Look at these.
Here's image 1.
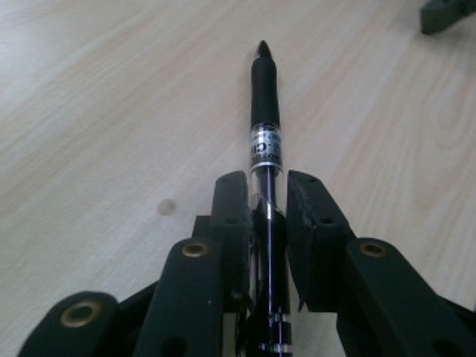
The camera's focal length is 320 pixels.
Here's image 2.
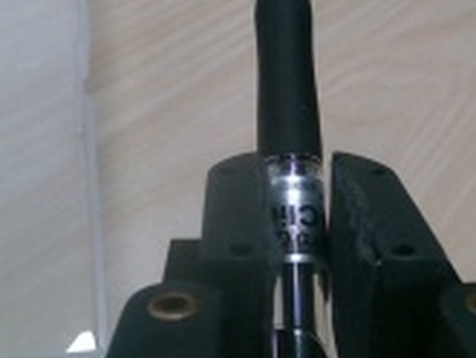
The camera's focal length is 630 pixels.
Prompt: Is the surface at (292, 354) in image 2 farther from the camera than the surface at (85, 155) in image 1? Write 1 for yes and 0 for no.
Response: 0

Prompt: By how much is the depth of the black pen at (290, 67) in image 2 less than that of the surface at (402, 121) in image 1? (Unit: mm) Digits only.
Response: 42

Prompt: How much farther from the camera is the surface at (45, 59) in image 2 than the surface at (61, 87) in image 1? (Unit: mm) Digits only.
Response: 78

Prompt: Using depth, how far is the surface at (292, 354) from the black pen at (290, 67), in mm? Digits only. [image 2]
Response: 52

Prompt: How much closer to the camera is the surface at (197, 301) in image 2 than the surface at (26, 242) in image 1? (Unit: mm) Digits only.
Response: 27

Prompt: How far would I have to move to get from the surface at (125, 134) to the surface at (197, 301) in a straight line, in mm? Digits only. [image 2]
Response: 135

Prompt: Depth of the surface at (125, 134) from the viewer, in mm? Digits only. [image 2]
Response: 202

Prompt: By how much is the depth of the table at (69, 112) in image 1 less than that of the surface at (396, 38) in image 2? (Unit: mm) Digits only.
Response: 119

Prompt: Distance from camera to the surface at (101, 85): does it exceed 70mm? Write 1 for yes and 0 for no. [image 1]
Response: 1

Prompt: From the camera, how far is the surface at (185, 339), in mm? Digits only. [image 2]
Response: 67

